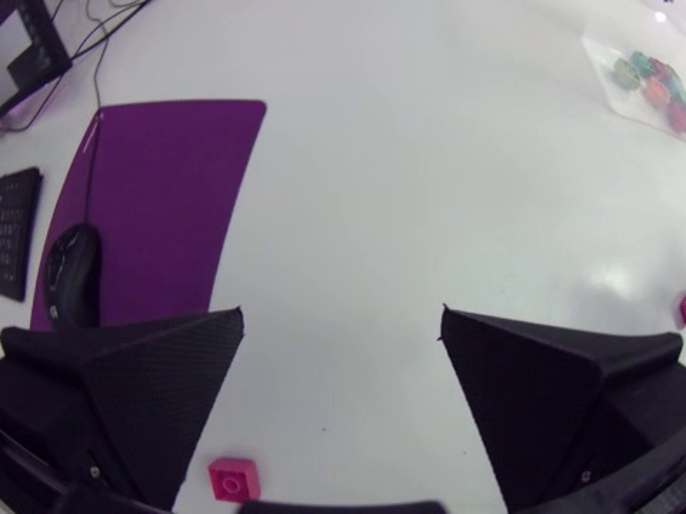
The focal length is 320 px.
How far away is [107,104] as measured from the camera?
295 mm

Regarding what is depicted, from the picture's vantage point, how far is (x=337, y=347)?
22.0cm

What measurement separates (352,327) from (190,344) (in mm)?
157

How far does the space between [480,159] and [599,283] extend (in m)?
0.151

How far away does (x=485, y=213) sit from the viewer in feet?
0.761

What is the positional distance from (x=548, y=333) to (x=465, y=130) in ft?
0.759

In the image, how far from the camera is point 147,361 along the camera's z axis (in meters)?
0.057

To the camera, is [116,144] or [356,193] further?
[116,144]

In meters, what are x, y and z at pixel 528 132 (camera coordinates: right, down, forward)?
(0.169, -0.110, 0.243)

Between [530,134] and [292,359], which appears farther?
[530,134]

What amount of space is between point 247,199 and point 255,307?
0.086 m

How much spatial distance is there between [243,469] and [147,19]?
1.925ft

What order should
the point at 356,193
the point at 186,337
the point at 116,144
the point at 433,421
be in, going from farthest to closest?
1. the point at 116,144
2. the point at 356,193
3. the point at 433,421
4. the point at 186,337

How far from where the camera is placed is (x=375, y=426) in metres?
0.207

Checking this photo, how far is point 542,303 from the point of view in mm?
214

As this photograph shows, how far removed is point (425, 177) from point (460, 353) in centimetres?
17.5

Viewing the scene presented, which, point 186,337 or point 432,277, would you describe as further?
point 432,277

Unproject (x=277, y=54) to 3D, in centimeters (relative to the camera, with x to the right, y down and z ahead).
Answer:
(-6.7, -20.7, 28.2)

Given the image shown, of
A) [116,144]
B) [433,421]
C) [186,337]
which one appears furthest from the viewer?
[116,144]

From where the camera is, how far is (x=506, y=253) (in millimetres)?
224

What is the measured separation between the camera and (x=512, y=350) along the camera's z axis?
68mm

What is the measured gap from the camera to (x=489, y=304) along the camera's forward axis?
0.217 meters

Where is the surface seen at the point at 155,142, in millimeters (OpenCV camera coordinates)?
(-189, -112, 270)
